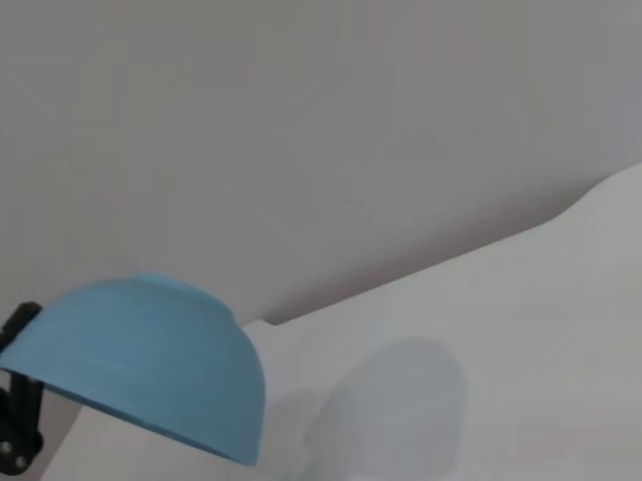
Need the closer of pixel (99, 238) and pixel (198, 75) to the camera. Pixel (198, 75).
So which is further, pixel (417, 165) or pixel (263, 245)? Pixel (263, 245).
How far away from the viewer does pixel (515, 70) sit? ~40.9cm.
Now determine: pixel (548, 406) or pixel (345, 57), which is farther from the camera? Pixel (345, 57).
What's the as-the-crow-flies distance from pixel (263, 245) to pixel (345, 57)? ~22.8cm.
